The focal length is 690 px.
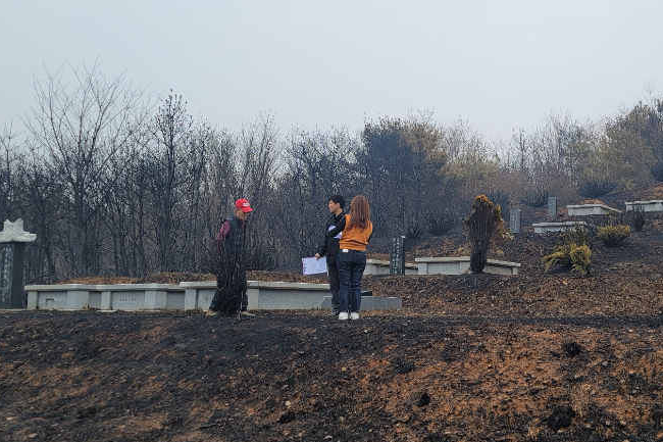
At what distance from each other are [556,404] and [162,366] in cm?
430

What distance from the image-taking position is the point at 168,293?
1297 cm

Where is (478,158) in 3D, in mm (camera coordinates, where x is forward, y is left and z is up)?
(43046, -9136, 3856)

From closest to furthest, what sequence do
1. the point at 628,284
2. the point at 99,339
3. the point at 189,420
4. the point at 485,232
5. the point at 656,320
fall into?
the point at 189,420 → the point at 656,320 → the point at 99,339 → the point at 628,284 → the point at 485,232

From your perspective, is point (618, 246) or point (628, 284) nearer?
point (628, 284)

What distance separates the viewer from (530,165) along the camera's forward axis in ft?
155

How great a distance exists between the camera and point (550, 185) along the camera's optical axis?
39833 millimetres

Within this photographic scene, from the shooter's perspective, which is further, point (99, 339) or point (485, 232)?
point (485, 232)

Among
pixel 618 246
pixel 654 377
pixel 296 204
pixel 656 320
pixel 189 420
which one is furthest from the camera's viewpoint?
pixel 296 204

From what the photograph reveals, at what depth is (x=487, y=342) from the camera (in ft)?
19.8

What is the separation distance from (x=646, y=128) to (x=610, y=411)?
42.4m

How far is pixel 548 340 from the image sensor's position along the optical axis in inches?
231

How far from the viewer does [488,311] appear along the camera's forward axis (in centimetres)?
1128

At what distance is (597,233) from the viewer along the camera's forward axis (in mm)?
18998

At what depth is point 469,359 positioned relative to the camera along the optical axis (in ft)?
18.8

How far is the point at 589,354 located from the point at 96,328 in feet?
21.7

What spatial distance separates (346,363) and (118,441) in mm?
2020

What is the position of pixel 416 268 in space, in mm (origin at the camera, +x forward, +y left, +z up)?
(17531, -2151, -1211)

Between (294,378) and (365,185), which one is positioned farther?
(365,185)

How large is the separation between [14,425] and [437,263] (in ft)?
35.1

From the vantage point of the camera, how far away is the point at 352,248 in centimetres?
851

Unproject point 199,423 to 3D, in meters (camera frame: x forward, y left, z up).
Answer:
(5.87, 1.12, -1.71)

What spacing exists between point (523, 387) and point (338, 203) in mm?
4560
